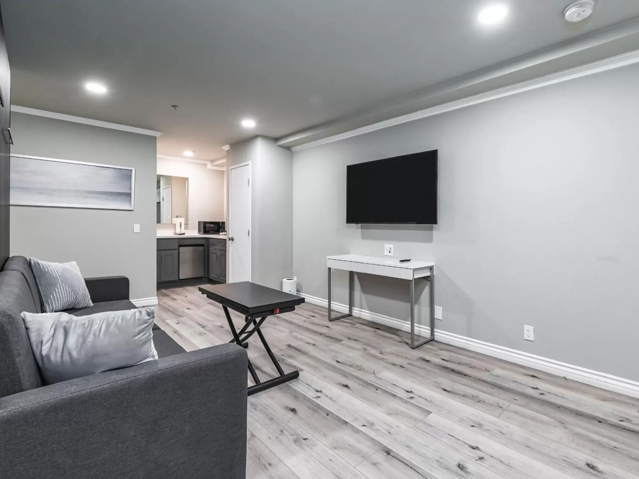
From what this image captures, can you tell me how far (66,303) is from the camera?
268 centimetres

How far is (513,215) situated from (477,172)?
0.52m

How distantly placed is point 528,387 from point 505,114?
221cm

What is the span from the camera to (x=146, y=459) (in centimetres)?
117

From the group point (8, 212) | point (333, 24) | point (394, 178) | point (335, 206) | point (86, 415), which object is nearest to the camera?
point (86, 415)

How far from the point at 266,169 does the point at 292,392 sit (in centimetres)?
335

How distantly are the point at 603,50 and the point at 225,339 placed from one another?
382 centimetres

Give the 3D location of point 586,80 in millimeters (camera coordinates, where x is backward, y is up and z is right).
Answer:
(-2455, 1179, 1986)

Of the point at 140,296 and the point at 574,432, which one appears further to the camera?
the point at 140,296

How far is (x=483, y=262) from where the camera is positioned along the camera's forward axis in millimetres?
3056

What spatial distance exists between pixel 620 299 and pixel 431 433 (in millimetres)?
1696

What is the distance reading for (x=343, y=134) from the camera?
443cm

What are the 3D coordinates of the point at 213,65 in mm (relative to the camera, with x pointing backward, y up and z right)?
(-2810, 1400, -851)

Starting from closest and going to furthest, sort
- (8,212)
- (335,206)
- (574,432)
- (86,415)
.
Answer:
(86,415) → (574,432) → (8,212) → (335,206)

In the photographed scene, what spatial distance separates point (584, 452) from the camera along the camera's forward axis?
171 cm

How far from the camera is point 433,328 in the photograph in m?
3.41

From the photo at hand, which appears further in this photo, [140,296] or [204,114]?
[140,296]

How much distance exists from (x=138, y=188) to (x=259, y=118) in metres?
1.98

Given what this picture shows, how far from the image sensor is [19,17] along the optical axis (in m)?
2.25

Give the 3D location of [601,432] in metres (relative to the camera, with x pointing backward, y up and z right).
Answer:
(-1.88, -1.10, 1.61)

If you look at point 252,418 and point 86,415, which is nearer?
point 86,415

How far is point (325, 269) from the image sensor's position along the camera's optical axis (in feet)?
15.6

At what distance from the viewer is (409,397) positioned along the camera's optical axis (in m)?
2.29
